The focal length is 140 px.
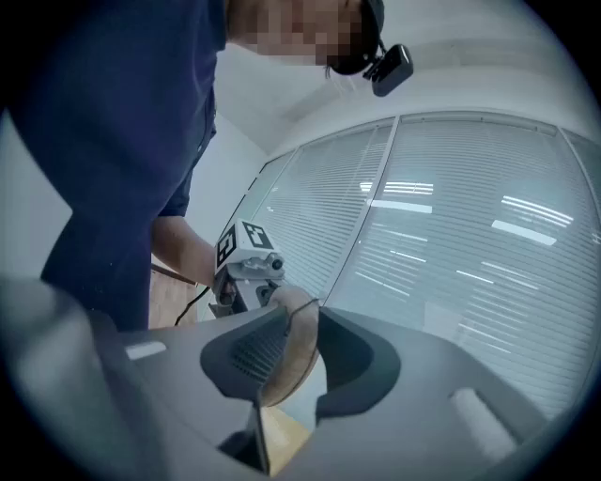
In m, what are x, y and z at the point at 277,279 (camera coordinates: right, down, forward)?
(-0.035, 0.059, 0.200)

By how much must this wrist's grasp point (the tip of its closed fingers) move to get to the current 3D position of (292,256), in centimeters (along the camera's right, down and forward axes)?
(-4.2, 4.3, 64.7)

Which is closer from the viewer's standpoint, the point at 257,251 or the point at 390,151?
the point at 257,251

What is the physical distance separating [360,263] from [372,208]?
244mm

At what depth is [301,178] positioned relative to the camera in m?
1.04

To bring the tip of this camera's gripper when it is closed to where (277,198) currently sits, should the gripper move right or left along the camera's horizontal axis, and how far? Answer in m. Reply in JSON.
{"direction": "left", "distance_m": 0.197}

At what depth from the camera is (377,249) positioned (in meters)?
0.48

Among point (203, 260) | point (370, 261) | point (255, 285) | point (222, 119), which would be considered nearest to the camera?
point (255, 285)

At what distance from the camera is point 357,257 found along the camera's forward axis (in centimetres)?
52.0

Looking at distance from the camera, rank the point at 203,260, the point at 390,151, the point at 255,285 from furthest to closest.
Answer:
the point at 390,151
the point at 203,260
the point at 255,285

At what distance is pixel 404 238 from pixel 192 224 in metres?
2.48

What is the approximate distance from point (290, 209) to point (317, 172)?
0.33 metres

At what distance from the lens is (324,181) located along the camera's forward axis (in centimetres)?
84.5

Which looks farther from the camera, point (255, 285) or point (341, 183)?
point (341, 183)

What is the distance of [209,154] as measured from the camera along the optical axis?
1.77 metres

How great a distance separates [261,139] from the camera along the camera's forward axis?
209.9cm

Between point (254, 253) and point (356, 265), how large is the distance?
43.0 centimetres

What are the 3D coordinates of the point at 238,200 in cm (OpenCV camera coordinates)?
(-101.4, -62.6, 214.9)

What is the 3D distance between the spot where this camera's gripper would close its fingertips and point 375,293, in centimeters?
42.5

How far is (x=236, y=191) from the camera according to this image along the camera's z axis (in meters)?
2.10

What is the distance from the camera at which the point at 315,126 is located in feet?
4.38

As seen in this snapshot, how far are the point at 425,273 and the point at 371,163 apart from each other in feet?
1.92

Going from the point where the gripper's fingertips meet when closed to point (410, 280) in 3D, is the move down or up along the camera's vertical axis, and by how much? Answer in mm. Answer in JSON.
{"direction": "down", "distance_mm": 75}

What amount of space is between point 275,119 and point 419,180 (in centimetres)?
257.1

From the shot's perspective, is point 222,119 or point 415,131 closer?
point 415,131

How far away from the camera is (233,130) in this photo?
1.86 m

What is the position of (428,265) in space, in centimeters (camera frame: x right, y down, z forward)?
(39.0, 8.1, 34.5)
